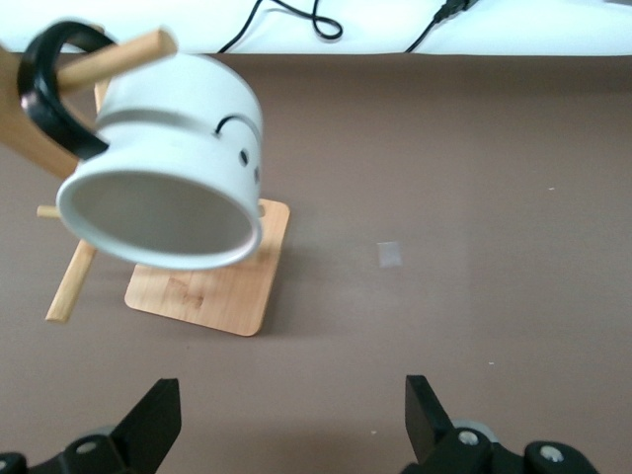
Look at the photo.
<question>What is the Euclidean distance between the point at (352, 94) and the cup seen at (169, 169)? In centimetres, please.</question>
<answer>40.0 cm.</answer>
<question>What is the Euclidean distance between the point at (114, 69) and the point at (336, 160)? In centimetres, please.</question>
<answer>35.5 cm.</answer>
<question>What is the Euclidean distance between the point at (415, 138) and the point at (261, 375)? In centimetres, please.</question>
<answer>34.0 cm.</answer>
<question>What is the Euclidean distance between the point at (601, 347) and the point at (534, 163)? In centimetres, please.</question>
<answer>22.3 cm.</answer>
